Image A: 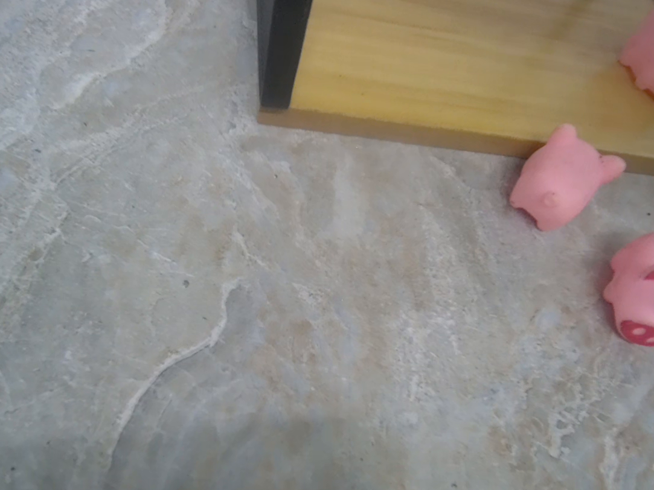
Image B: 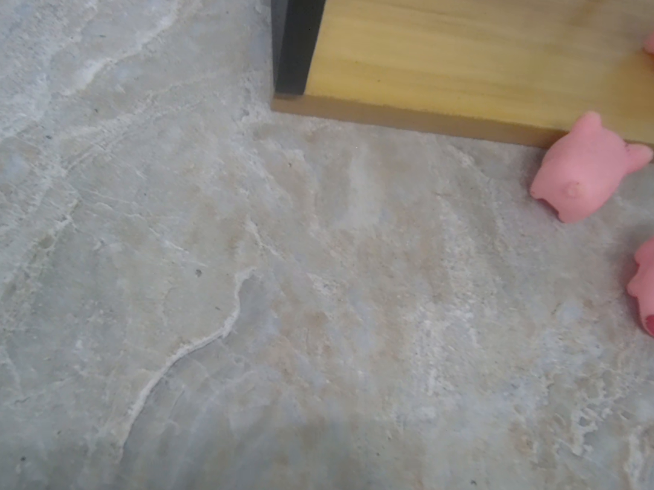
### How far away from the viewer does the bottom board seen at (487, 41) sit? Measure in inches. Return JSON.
{"result_in": 9.2}

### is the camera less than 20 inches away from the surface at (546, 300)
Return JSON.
{"result": true}

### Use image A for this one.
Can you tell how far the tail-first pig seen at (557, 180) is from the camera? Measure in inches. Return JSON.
{"result_in": 7.6}

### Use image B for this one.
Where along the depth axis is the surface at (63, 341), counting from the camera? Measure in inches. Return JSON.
{"result_in": 4.8}

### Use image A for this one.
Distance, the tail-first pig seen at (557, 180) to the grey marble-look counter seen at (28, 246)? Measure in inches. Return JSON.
{"result_in": 8.5}

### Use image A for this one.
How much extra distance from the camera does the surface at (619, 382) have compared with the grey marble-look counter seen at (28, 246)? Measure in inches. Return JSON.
{"result_in": 1.8}

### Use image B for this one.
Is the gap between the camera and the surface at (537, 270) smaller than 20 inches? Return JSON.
{"result": true}

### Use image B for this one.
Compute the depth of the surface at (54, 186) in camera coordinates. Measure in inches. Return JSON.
{"result_in": 5.7}

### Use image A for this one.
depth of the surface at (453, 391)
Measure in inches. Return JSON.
{"result_in": 6.2}

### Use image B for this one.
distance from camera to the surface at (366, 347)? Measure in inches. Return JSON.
{"result_in": 5.8}

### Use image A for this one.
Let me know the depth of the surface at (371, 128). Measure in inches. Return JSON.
{"result_in": 8.0}

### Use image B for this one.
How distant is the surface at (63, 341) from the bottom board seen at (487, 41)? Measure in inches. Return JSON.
{"result_in": 9.4}

